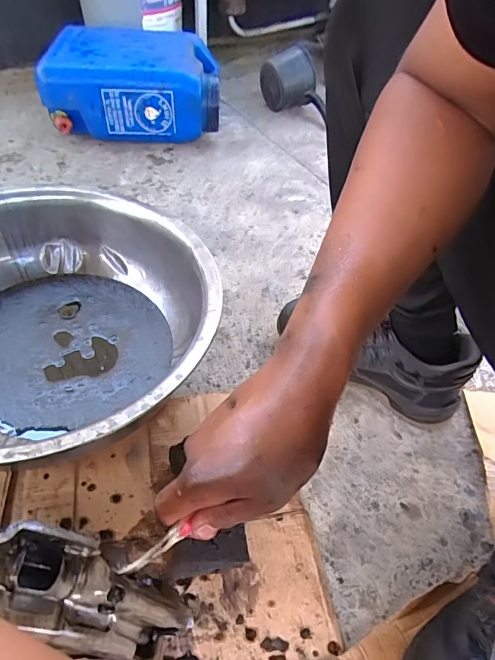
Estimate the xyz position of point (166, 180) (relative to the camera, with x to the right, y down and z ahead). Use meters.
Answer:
(-0.196, -0.346, 1.060)

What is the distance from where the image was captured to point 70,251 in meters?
0.781

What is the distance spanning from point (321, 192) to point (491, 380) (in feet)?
1.920

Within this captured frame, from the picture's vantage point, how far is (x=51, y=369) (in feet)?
2.091

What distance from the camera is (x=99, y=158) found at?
3.669ft

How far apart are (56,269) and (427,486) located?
712 mm

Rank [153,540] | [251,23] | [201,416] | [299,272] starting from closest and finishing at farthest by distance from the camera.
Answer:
[153,540]
[201,416]
[299,272]
[251,23]

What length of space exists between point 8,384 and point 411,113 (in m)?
0.597

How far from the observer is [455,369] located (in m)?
0.550

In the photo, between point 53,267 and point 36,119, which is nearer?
point 53,267

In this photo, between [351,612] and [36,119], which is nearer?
[351,612]

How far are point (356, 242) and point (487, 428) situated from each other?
19.48 inches

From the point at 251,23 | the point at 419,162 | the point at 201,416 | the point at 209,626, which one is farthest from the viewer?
the point at 251,23

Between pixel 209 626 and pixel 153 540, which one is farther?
pixel 153 540

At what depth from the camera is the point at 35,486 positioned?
1.727ft

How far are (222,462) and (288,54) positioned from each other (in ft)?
4.350

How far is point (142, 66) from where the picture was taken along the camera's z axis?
41.91 inches

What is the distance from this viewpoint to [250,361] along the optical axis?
0.701 m

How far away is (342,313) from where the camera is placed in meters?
0.261

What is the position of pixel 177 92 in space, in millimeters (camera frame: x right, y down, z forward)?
(-168, -553, 1076)

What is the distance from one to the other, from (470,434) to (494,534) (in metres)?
0.146

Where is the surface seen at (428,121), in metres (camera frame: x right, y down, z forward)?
(0.118, -0.133, 0.299)

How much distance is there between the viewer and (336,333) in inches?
10.15
